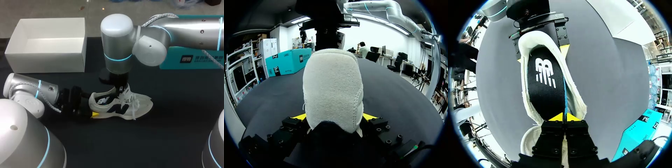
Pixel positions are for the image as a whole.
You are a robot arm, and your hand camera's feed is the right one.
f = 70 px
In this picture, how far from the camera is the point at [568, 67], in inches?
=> 7.4
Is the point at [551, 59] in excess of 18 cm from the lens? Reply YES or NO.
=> NO
